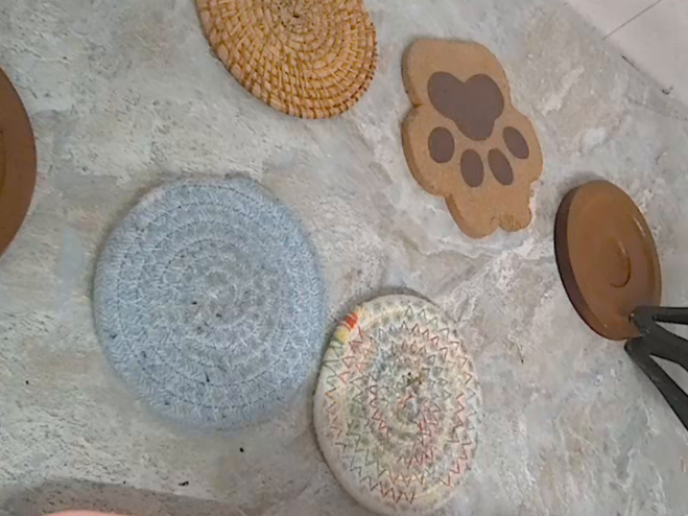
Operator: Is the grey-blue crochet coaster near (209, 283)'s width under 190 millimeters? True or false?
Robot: true
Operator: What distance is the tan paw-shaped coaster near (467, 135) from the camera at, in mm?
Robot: Looks like 439 millimeters.
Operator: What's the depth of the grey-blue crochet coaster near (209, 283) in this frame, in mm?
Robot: 309 millimeters.
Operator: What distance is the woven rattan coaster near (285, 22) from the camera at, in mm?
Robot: It's roughly 372 millimeters from the lens.
